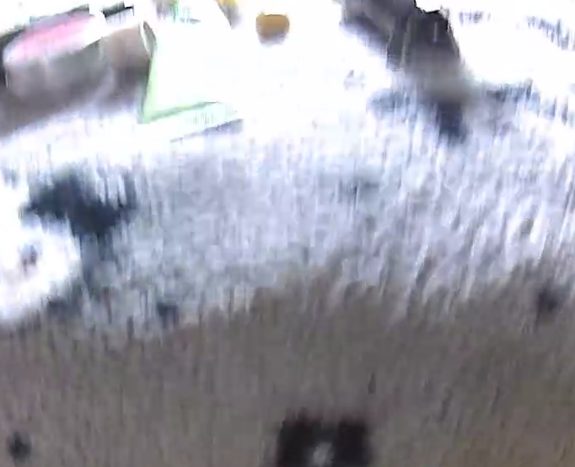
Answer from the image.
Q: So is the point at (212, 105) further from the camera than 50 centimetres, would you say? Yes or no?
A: no
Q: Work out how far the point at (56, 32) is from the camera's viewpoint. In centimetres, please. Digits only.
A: 28.3
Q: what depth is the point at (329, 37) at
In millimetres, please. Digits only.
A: 272
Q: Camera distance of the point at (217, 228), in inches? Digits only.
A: 6.3
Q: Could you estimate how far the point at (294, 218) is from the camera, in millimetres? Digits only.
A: 158
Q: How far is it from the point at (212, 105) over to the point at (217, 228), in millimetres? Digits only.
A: 79
